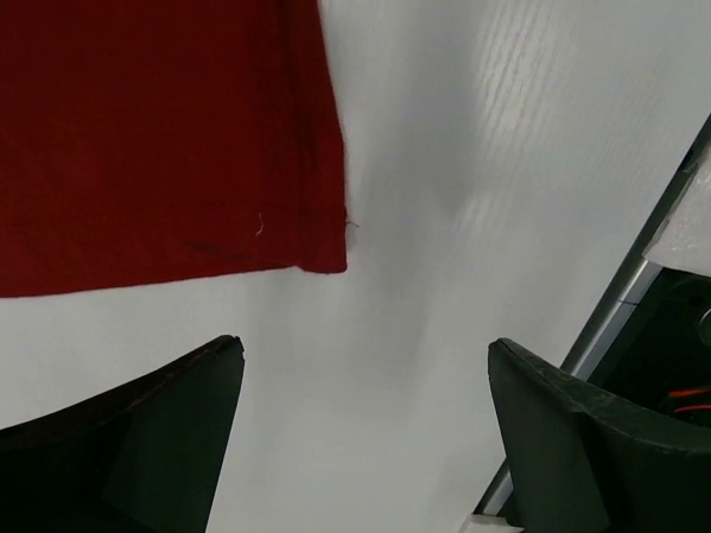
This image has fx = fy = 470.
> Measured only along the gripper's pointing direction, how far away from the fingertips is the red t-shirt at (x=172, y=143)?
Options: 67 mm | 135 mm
67 mm
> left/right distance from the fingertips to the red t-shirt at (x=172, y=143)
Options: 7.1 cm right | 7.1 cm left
7.1 cm left
